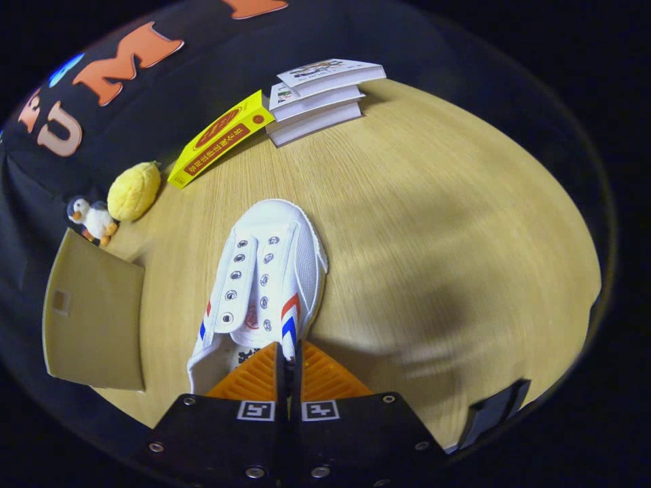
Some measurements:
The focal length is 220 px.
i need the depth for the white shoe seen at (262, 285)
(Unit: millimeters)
154

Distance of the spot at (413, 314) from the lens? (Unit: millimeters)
135

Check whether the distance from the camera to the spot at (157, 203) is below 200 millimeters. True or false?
false

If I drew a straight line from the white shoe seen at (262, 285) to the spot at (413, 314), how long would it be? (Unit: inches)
4.3

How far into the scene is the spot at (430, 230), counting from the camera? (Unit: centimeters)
16.1

